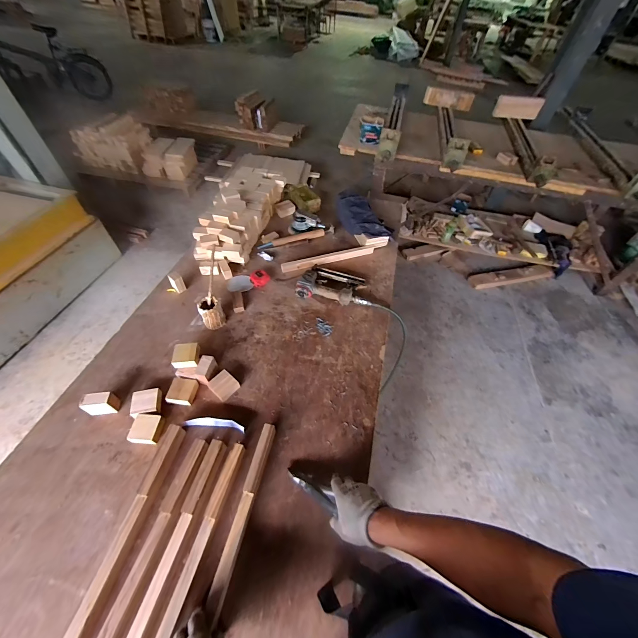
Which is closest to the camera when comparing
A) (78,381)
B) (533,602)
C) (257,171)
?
(533,602)

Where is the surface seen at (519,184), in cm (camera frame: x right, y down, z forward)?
(110.9, -74.3, 153.8)

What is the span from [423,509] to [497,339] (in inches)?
43.88

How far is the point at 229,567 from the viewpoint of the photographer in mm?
528

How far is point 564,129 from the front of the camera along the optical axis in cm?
189.4

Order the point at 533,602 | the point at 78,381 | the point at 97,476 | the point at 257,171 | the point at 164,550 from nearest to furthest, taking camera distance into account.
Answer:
the point at 533,602, the point at 164,550, the point at 97,476, the point at 78,381, the point at 257,171

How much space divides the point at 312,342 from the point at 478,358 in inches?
50.80

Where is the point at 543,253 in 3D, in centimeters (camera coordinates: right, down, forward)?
(158.4, -46.1, 196.5)

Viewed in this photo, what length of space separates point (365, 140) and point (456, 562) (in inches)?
76.01

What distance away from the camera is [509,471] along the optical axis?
1.340 meters

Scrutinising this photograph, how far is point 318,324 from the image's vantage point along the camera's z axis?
928mm

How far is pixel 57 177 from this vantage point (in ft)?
6.121

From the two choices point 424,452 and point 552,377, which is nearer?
point 424,452

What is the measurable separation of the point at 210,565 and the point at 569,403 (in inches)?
72.83

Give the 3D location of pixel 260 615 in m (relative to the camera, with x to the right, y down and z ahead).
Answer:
(-0.110, 0.554, 0.518)

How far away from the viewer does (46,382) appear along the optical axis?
1.586m

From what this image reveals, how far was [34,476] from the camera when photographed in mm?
649

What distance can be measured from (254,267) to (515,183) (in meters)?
1.535

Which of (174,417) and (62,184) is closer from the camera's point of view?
(174,417)

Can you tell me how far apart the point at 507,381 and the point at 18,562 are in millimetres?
1980

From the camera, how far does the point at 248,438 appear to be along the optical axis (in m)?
0.697

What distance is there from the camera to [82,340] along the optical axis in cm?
169.7

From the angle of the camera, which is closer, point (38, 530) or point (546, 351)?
point (38, 530)
